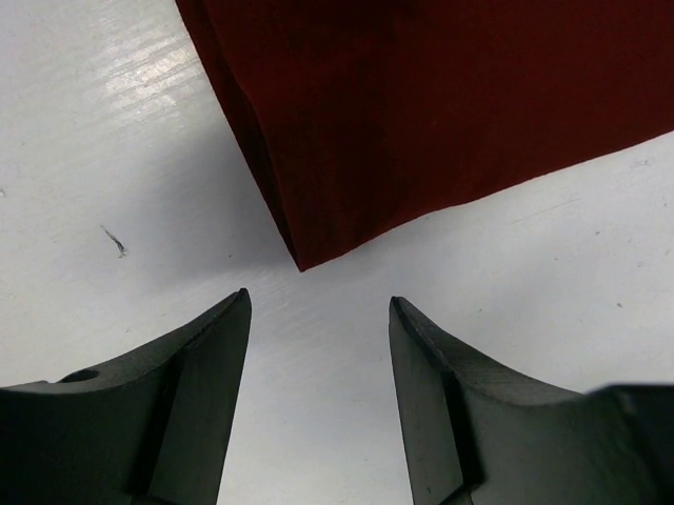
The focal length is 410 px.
Which is the closer of the two, the surface at x=258, y=198 or the surface at x=449, y=303?
It's the surface at x=258, y=198.

Quick one: depth of the surface at x=238, y=274? Give it in inches.
6.7 inches.

distance the surface at x=238, y=274 and the surface at x=449, y=303
Give it in inches.
They're about 3.9 inches apart.

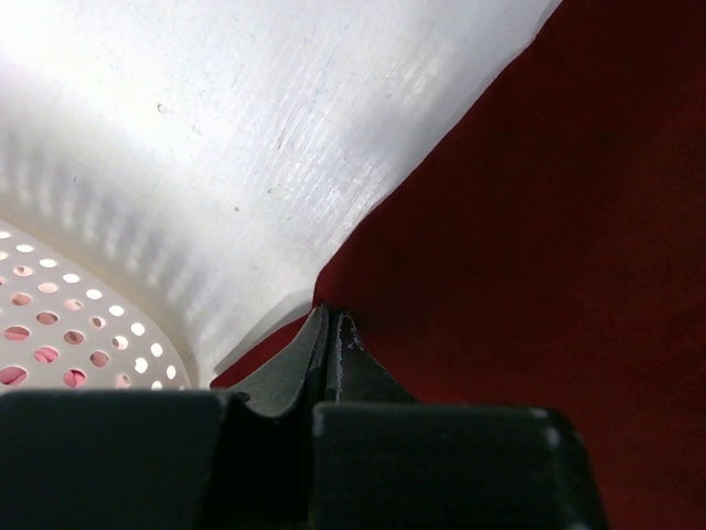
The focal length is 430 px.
Quick one: depth of the surface at x=141, y=231? Give it in inches.
6.9 inches.

distance the surface at x=521, y=393 and the surface at x=64, y=32
Give it in inches.
They're about 8.3 inches apart.

